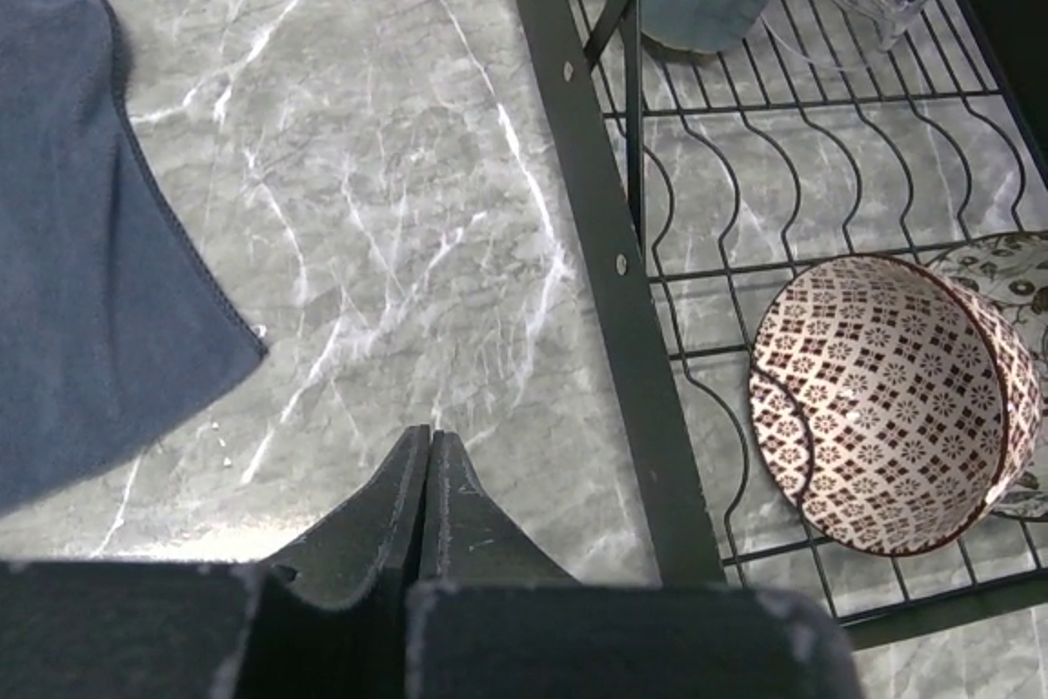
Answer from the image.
Depth reading at the rack rail, in mm? A rough figure will do. Reply in plain English.
=> Approximately 298 mm.
How wide does the pinkish bowl measure, in mm? A rough figure will do. Reply in plain English.
=> I'd put it at 114 mm.
In this picture, how far from the camera is the pinkish bowl, in mm? A rough figure will do. Reply in plain English.
=> 312 mm.
Any idea how far the rack rail near x=604, y=228 is from the pinkish bowl near x=885, y=403, in mm? A rough figure will do. Reply in plain English.
=> Roughly 148 mm.
